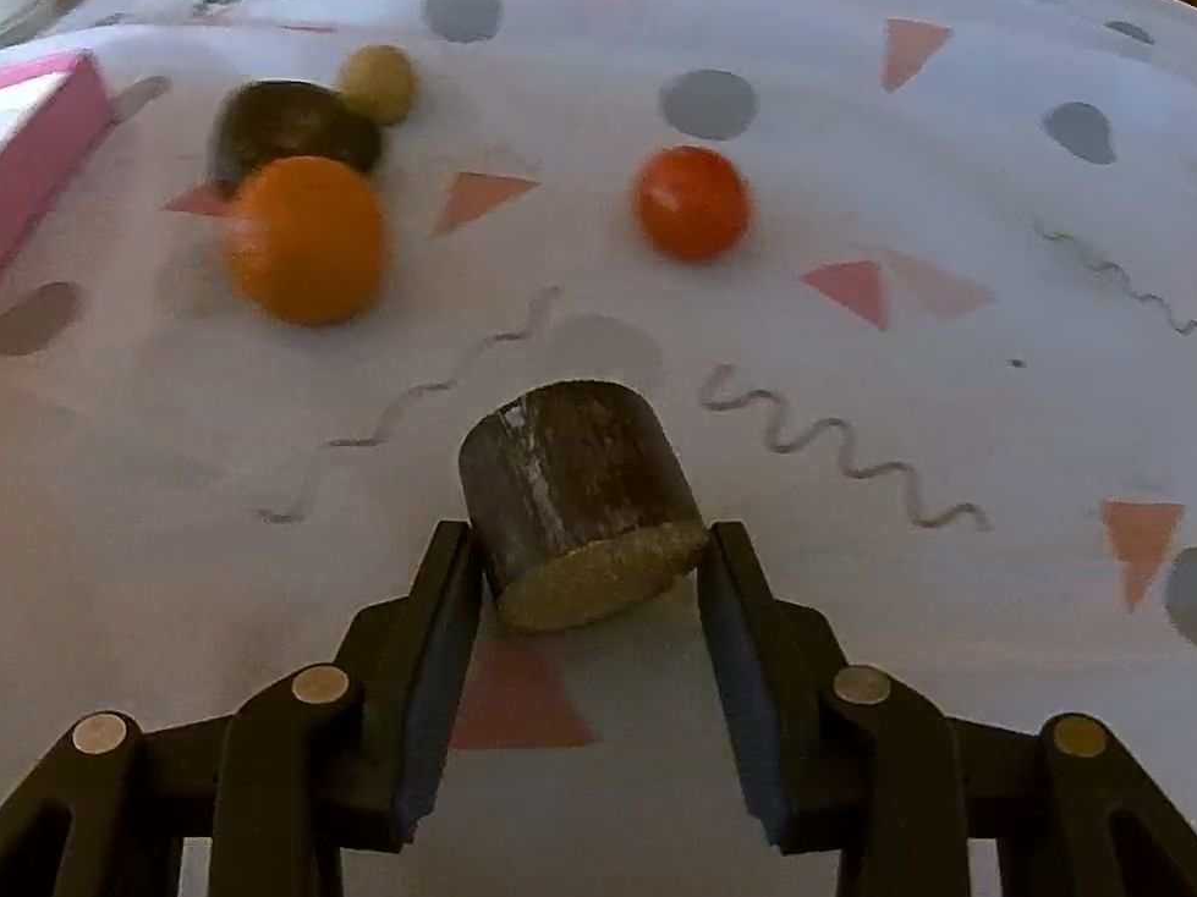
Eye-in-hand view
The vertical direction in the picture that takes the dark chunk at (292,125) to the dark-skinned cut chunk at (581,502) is down.
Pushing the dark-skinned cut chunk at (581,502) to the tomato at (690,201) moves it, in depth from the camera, farther
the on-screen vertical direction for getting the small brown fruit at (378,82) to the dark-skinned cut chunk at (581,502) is down
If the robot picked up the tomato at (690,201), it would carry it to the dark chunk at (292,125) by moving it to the left in the frame.
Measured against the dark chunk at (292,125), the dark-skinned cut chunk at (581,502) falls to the right in the image.
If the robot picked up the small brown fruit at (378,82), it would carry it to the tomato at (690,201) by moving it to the right in the frame.
